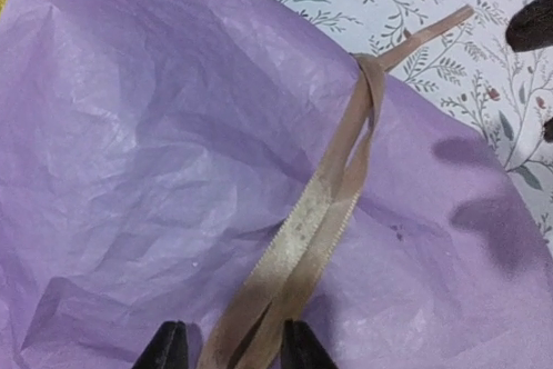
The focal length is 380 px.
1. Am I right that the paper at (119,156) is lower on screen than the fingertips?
No.
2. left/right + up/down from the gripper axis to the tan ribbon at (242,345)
Right by 0.002m / down by 0.014m.
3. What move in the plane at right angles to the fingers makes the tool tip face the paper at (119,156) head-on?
Left by 0.032m / up by 0.040m.
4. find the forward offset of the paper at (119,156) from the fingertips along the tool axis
0.029m.
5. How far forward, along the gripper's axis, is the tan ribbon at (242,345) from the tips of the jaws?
0.007m.
